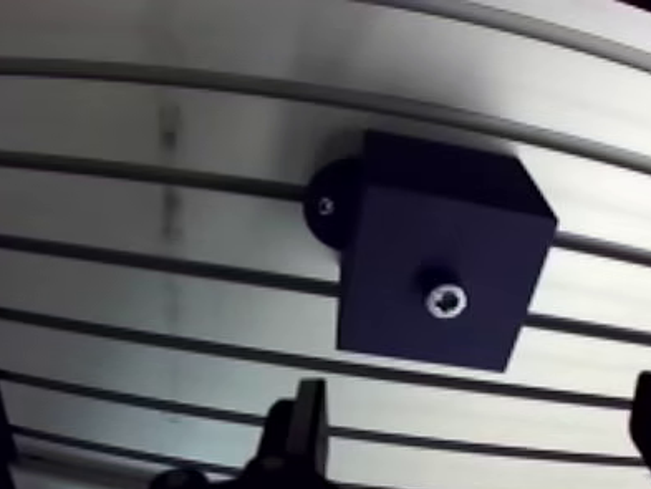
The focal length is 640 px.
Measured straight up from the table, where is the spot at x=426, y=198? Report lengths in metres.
0.070 m
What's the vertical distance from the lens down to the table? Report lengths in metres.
0.283 m
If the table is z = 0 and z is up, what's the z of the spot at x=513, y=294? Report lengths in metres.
0.070 m
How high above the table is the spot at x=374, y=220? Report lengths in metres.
0.070 m
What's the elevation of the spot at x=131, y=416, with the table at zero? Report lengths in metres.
0.000 m
